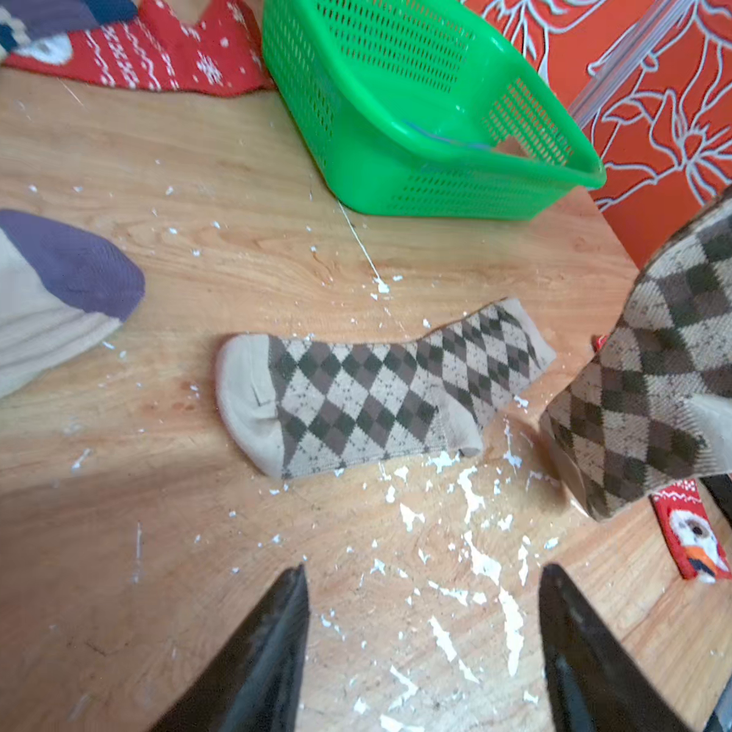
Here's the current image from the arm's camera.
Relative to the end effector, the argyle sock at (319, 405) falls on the left.
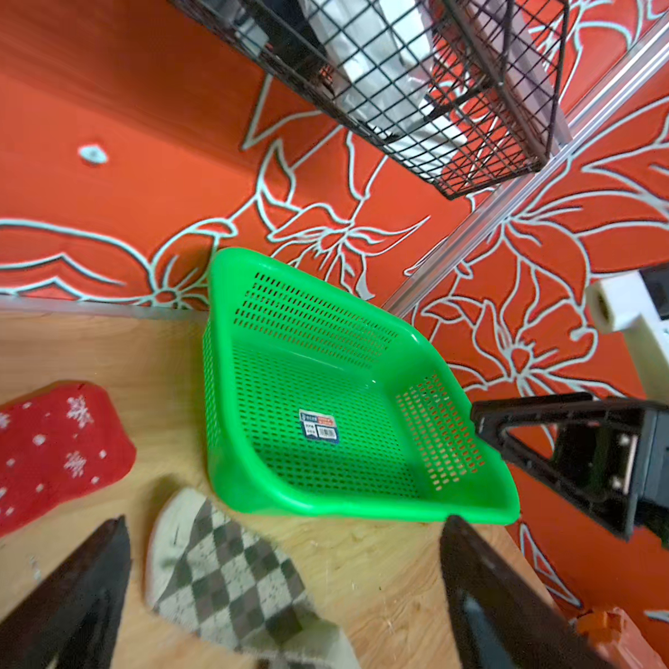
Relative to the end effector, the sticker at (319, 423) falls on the right.
